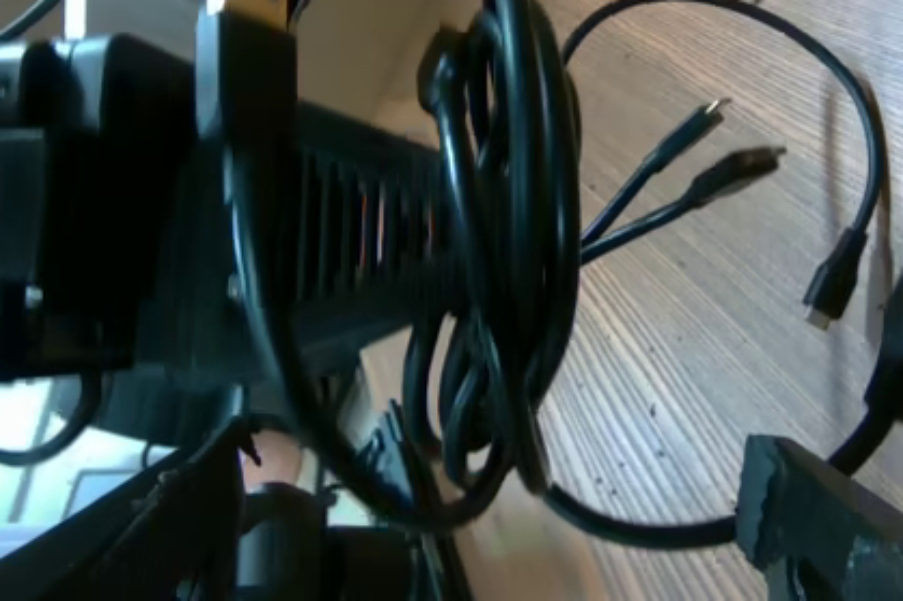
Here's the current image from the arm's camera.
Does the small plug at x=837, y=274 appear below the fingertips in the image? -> No.
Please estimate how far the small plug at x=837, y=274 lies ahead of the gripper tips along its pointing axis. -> The small plug at x=837, y=274 is 18.9 centimetres ahead.
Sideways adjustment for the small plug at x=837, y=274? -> 14.2 centimetres to the right, more or less.
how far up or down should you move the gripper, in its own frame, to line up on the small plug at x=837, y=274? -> The gripper should go 7.7 centimetres down.
